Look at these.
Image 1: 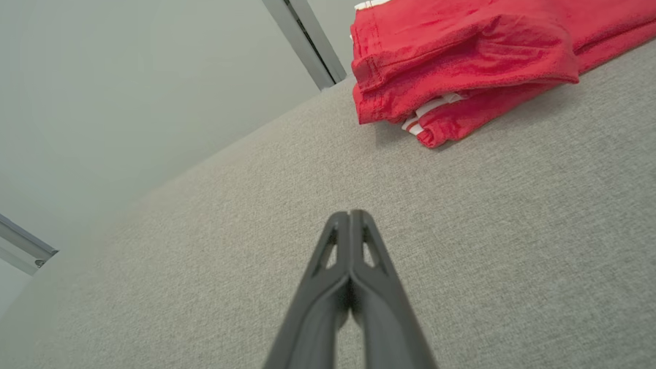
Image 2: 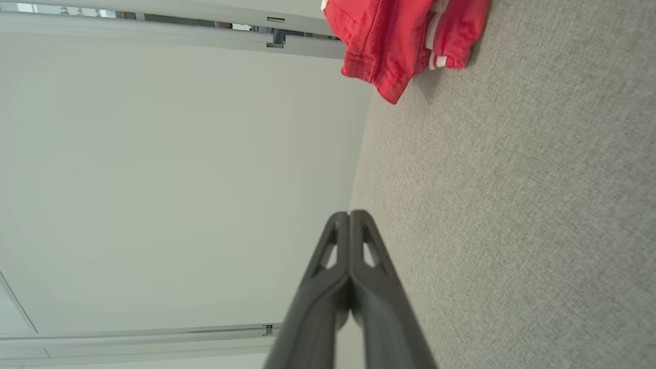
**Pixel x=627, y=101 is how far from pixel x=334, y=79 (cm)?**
68.1 centimeters

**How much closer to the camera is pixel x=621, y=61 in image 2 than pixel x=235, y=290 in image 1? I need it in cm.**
14.3 centimeters

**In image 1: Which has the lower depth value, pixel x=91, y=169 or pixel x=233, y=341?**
Pixel x=233, y=341

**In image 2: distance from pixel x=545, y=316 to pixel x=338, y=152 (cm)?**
71.1 centimeters

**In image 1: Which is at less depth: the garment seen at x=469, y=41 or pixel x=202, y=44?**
The garment seen at x=469, y=41

